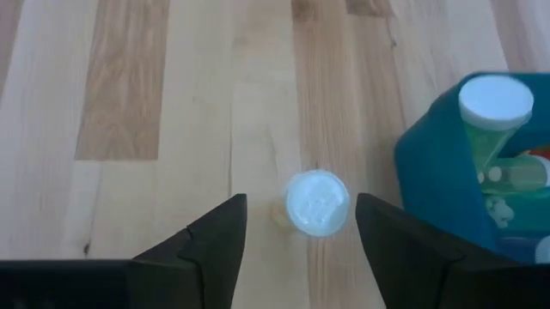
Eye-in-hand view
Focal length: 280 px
1. Which side of the photo is the bottle near (x=518, y=174) not on, left or right?
Left
2. With only the camera's flash lighting them and equally reflective surfaces, which should I tell someone will look dimmer, the white cap near (x=495, y=97) or the bottle near (x=518, y=174)?
The bottle
3. If the centre marker had to be moved to sit on the white cap near (x=495, y=97), should the marker go left or right?
Right
